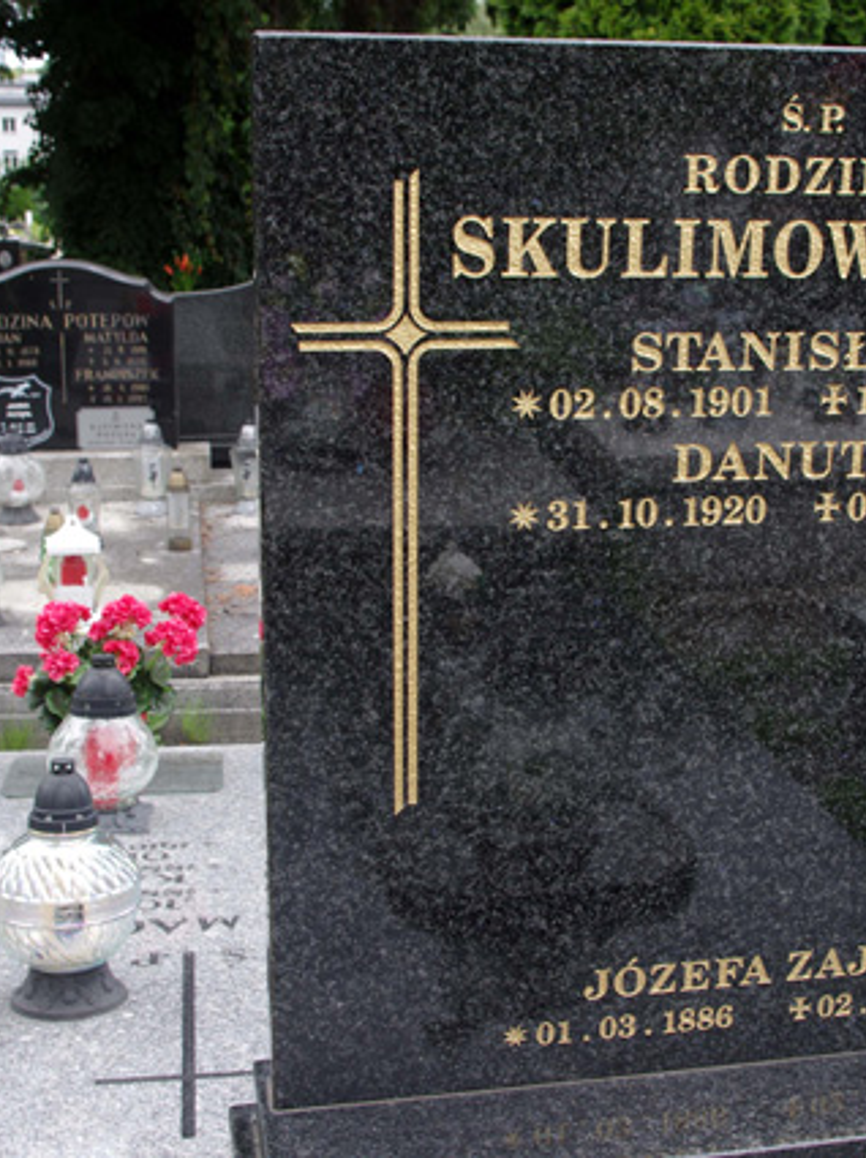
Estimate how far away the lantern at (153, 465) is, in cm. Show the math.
Endpoints: (150, 416), (150, 515)
Actual size ~ 32.8 cm
Size in the image = 515 - 416 = 99 px
Focal length ~ 1740 px
Depth = focal length * actual size / size in the image = 1740 * 32.8 / 99 = 576.5 cm
